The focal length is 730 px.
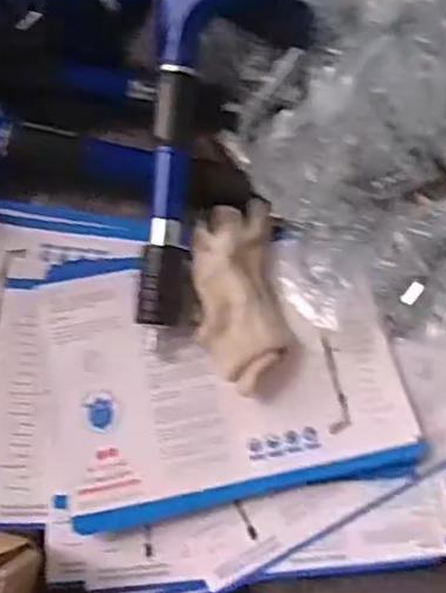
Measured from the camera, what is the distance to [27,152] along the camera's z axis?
599 millimetres

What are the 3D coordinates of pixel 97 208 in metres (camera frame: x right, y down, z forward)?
(-0.107, -0.075, 0.621)

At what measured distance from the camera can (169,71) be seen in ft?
1.89

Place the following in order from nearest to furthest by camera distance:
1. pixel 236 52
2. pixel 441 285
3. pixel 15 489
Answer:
pixel 15 489, pixel 441 285, pixel 236 52

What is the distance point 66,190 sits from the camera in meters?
0.61

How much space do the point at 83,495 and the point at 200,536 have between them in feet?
0.30

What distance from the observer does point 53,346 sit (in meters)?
0.57

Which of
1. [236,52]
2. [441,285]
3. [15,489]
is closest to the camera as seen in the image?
[15,489]

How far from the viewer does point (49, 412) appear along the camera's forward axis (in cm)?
55.4

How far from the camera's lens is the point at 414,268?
582 millimetres

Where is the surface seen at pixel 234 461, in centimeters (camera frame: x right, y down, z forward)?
(0.8, 12.1, 55.2)

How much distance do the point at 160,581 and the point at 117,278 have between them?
22.6 centimetres

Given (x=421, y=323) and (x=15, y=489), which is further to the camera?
(x=421, y=323)

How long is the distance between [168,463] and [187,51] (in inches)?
12.80

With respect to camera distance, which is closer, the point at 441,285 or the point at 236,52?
the point at 441,285

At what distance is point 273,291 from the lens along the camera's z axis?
586mm

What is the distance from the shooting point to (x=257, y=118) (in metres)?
0.62

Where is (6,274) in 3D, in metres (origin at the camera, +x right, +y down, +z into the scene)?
(-0.176, -0.018, 0.588)

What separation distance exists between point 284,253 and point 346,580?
0.829 ft

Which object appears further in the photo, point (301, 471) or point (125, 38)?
point (125, 38)

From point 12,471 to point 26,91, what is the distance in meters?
0.32

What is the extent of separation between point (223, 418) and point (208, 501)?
0.06m

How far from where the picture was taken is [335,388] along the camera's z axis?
58.1 cm
